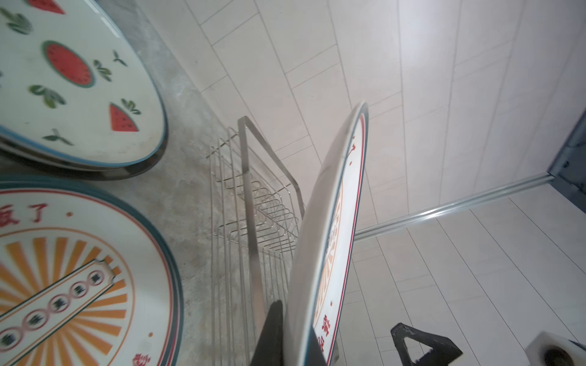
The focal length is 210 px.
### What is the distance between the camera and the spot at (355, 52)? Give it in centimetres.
It's roughly 48.0 centimetres from the lens.

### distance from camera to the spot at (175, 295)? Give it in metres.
Approximately 0.218 metres.

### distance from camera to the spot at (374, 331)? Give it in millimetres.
About 752 millimetres from the camera.

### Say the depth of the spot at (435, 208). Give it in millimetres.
Maybe 884 millimetres.

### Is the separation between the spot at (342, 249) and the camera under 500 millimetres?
yes

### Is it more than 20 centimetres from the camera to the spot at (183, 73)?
yes

